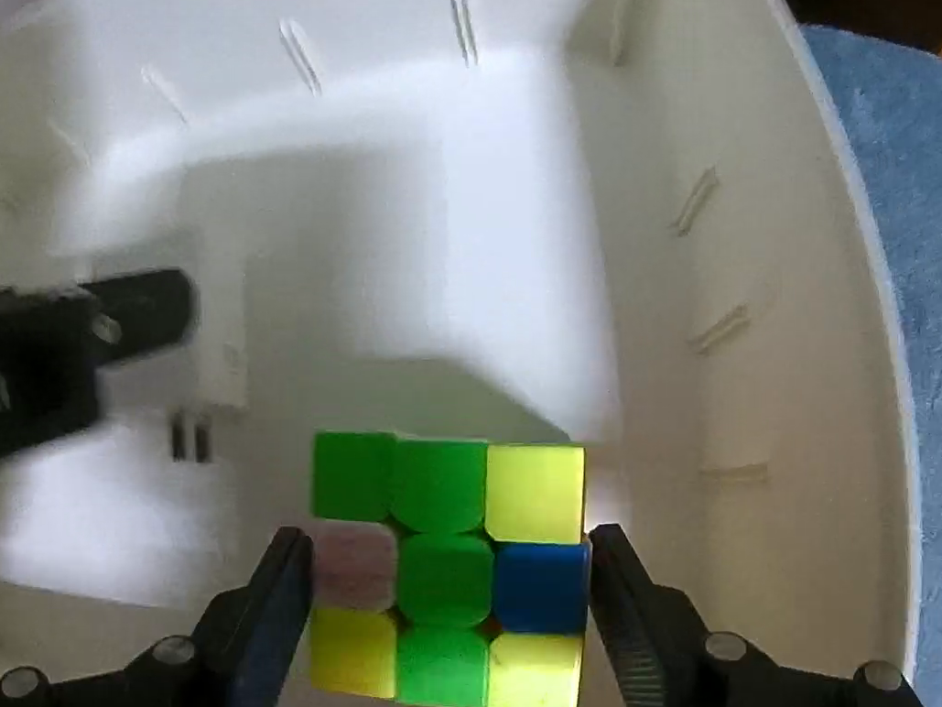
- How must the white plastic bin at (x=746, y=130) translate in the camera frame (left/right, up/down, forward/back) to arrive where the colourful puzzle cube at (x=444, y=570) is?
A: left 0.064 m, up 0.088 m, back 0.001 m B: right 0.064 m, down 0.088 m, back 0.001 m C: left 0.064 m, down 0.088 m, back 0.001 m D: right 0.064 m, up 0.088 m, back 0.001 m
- C: left 0.064 m, down 0.088 m, back 0.001 m
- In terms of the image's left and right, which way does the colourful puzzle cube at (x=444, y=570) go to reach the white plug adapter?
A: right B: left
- B: left
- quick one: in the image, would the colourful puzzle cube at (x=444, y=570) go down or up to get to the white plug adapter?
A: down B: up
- B: up
